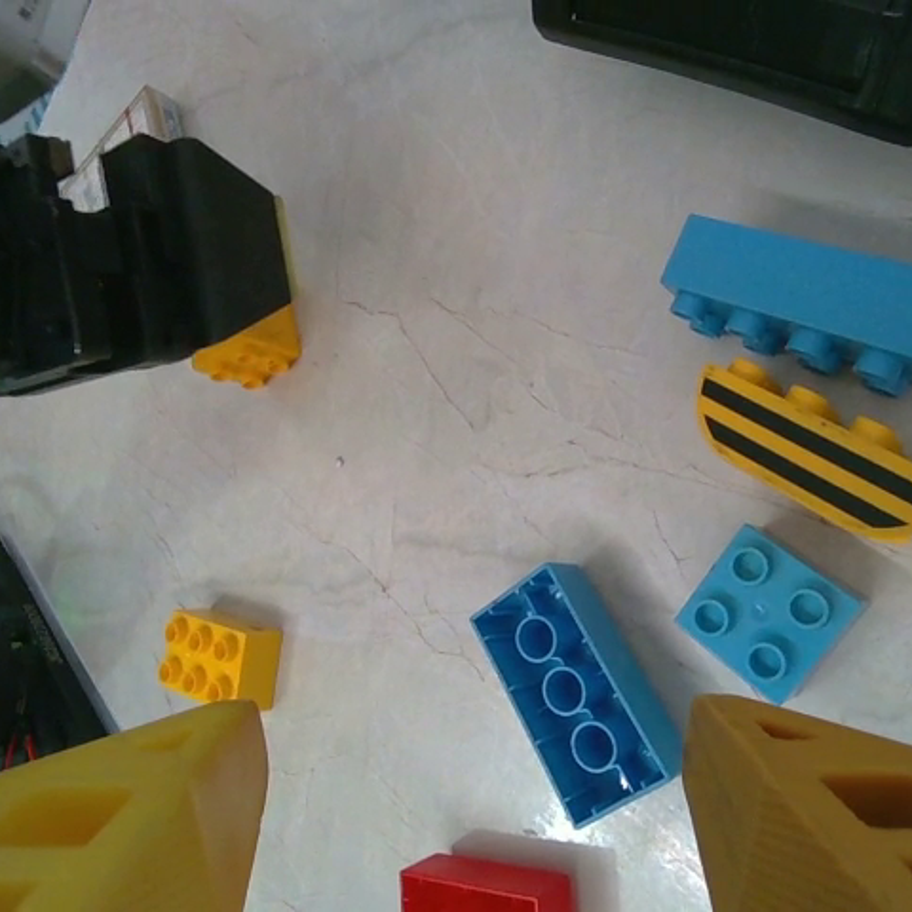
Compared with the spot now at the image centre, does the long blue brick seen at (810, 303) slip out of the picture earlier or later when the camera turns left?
earlier

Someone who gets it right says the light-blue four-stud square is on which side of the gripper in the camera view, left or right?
right

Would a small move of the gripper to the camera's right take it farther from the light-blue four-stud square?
no

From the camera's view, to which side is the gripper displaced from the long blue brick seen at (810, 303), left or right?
left

